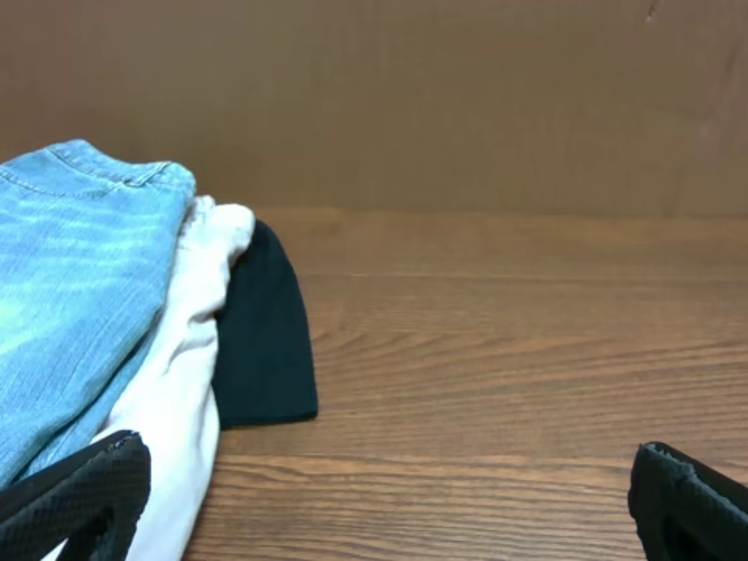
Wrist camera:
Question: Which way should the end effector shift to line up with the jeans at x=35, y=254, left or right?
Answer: left

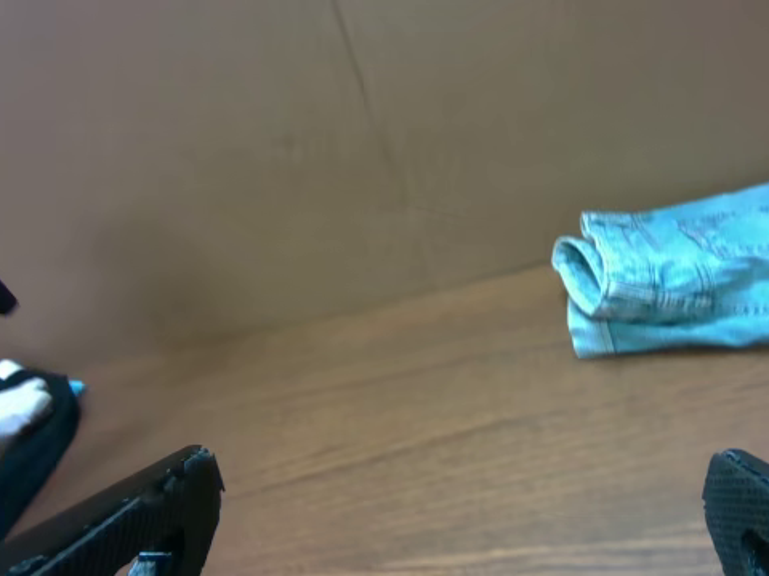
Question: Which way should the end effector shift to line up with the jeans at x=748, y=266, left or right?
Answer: right

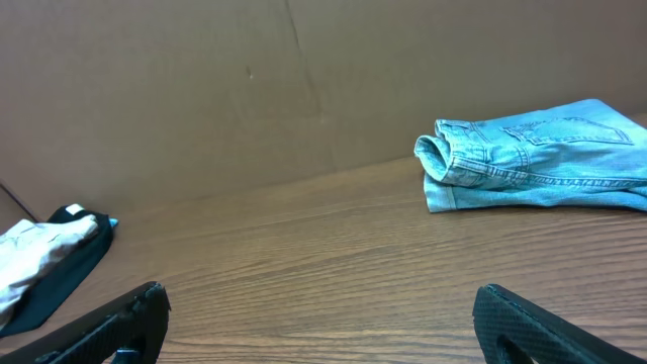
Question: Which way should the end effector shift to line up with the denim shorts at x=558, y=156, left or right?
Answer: right

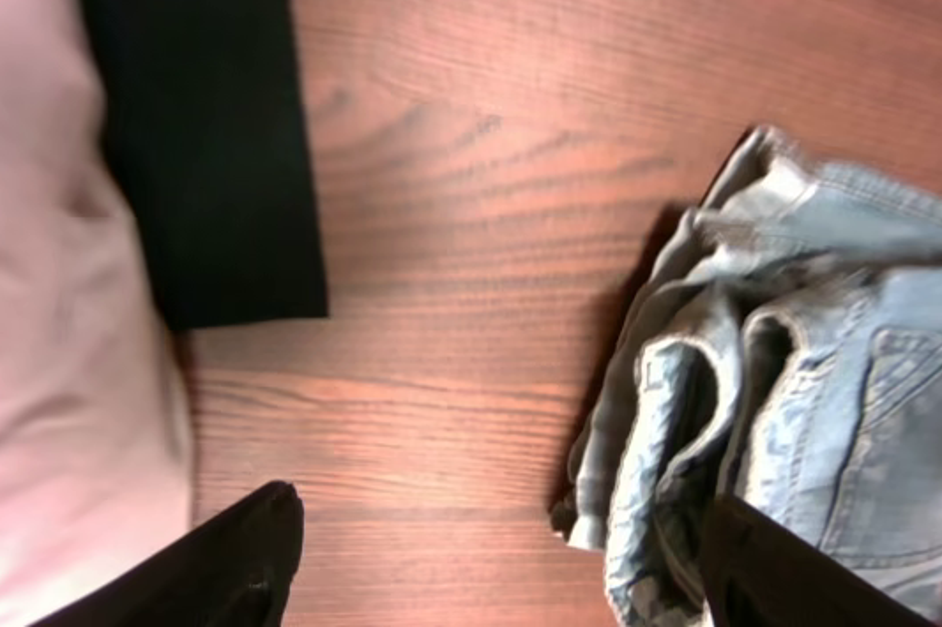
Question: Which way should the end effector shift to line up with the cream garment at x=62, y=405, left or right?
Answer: left

